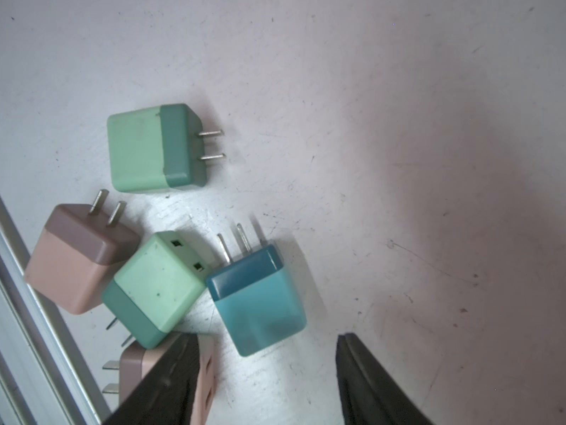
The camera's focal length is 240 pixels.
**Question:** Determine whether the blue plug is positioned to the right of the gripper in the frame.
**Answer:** Nope.

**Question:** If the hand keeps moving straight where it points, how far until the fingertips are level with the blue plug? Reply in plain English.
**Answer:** Looking down the gripper's axis, the fingertips are behind the blue plug by 3.0cm.

